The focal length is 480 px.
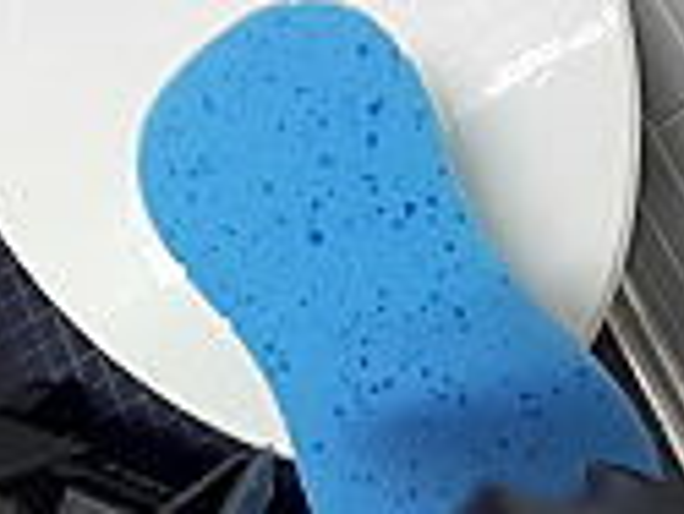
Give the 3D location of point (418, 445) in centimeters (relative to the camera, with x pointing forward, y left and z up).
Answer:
(16.6, -2.7, -6.6)

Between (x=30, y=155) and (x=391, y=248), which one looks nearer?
(x=391, y=248)

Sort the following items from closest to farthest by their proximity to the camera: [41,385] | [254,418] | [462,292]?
[462,292]
[254,418]
[41,385]

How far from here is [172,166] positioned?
0.18 meters

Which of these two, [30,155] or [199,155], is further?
[30,155]

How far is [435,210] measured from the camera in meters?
0.16

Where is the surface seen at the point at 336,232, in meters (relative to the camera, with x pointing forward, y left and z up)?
(0.171, 0.002, 0.009)

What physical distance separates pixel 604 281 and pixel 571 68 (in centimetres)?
8.9

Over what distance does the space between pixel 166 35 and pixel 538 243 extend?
0.21 m

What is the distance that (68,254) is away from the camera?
0.27m

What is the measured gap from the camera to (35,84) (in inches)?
10.44

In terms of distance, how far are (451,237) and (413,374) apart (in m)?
0.05

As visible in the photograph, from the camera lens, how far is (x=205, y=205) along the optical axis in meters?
0.18

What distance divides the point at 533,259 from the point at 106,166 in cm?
22.0

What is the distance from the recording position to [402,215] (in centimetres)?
16.6

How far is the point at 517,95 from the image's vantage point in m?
0.20

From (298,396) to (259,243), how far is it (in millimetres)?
59

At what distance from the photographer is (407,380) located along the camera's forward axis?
166 mm

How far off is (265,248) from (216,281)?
2.4 centimetres

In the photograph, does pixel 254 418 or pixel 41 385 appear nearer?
pixel 254 418

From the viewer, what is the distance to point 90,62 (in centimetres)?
25.5

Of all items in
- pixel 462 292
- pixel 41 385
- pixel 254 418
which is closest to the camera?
pixel 462 292

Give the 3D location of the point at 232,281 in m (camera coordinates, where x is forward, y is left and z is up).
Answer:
(0.182, 0.041, -0.009)
